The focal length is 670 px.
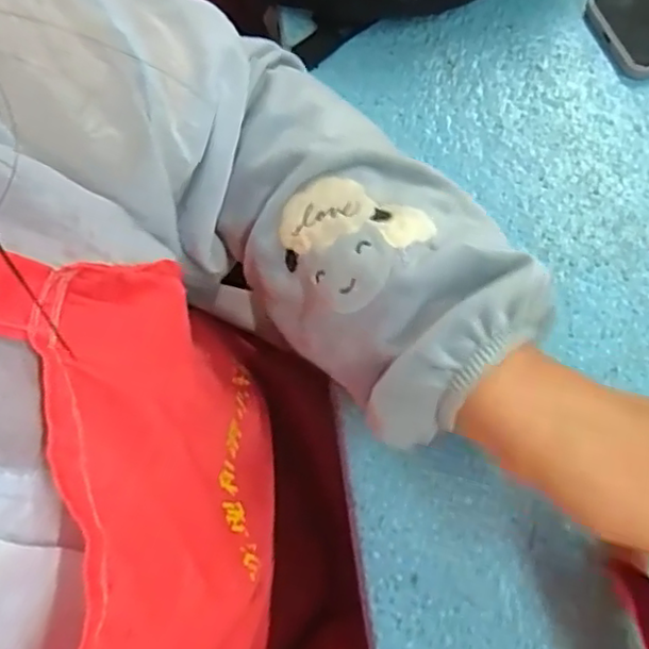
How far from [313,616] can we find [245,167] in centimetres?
28.2

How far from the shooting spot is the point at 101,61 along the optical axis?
25.4cm

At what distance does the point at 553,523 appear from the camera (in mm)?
332

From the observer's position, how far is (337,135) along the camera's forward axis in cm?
30.8

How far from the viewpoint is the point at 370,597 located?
336mm

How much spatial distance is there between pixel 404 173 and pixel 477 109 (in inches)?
5.38

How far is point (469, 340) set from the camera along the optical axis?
0.268m

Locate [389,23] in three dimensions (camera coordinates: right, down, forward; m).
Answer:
(0.048, -0.218, 0.445)

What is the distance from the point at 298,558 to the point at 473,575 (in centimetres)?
16.5

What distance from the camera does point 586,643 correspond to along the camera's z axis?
316 mm

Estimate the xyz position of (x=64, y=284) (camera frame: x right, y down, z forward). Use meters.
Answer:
(-0.083, -0.017, 0.238)

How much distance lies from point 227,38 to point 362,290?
13.7cm

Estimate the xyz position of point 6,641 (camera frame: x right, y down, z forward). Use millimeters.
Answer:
(-87, 84, 233)

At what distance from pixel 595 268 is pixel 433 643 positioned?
201mm

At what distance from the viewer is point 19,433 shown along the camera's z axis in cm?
22.8

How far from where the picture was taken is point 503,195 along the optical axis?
39.1 cm

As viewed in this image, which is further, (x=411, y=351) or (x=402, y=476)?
(x=402, y=476)

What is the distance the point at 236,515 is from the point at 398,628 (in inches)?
3.46

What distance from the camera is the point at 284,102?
0.316m
